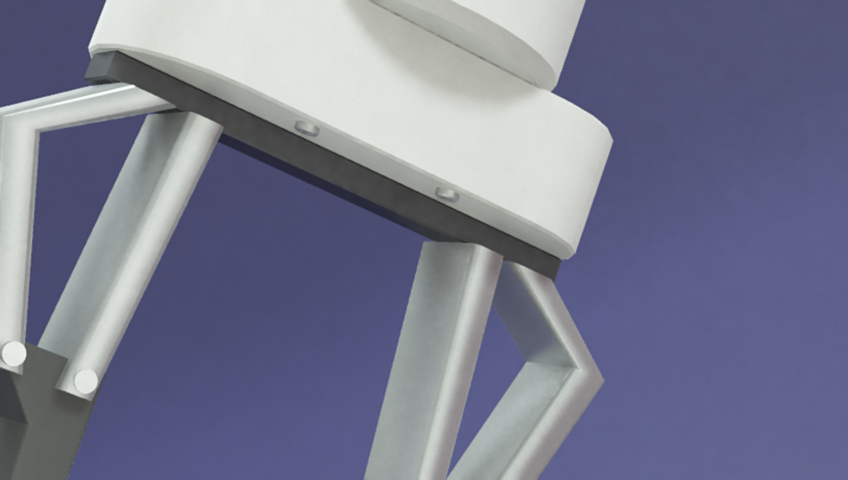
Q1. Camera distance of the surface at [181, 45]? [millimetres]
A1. 407 millimetres

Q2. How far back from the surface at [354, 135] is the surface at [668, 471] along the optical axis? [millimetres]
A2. 1147 millimetres

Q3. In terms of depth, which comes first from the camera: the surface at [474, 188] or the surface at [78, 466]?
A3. the surface at [474, 188]

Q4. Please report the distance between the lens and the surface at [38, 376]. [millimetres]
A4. 405 millimetres

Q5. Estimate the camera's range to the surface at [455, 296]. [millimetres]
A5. 450 millimetres

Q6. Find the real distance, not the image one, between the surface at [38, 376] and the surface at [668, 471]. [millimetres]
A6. 1197 millimetres

